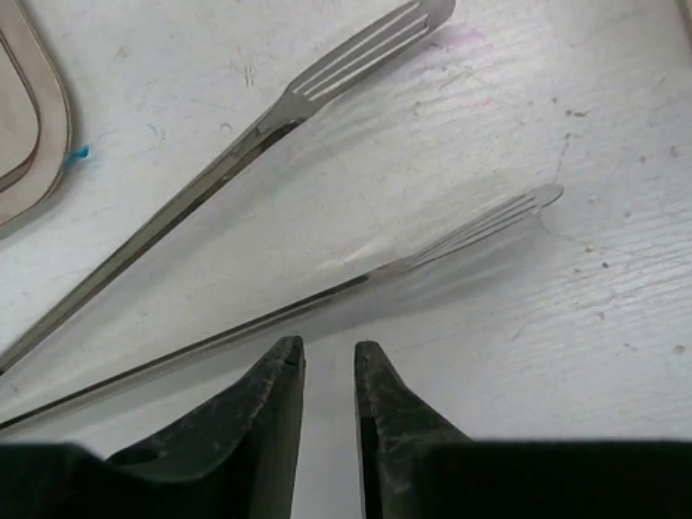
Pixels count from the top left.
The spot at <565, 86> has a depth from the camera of 7 inches.
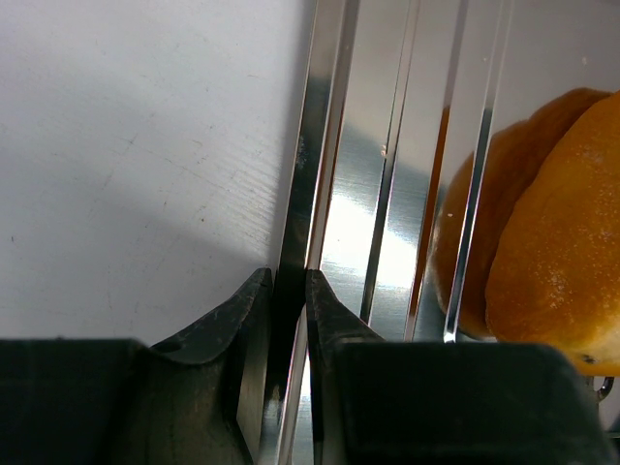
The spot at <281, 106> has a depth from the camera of 6 inches.
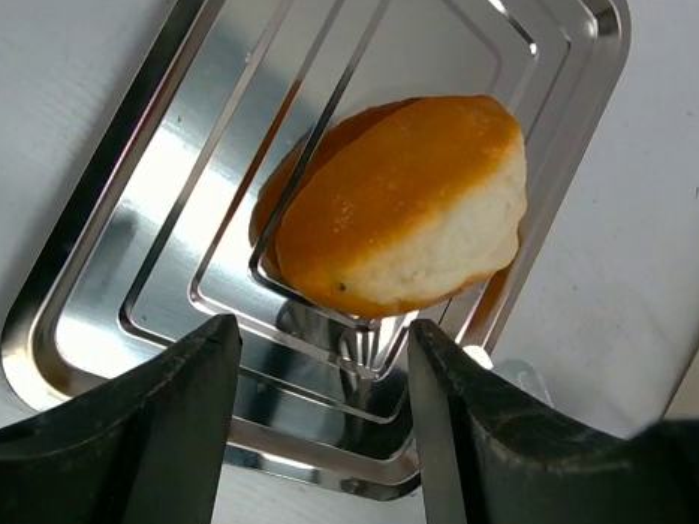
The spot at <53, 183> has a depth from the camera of 9 inches.
